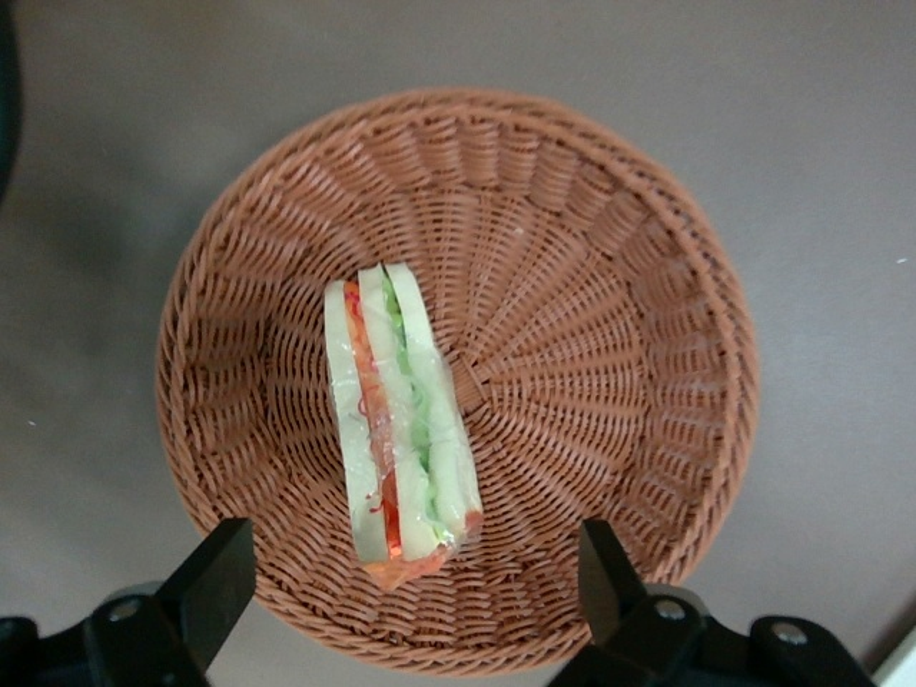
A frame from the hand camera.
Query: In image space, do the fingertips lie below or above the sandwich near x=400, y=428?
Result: In the image, the fingertips are below the sandwich near x=400, y=428.
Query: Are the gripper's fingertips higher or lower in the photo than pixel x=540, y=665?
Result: In the photo, the gripper's fingertips appear higher than pixel x=540, y=665.
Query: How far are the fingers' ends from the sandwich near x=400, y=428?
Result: 2.9 in from the fingertips.
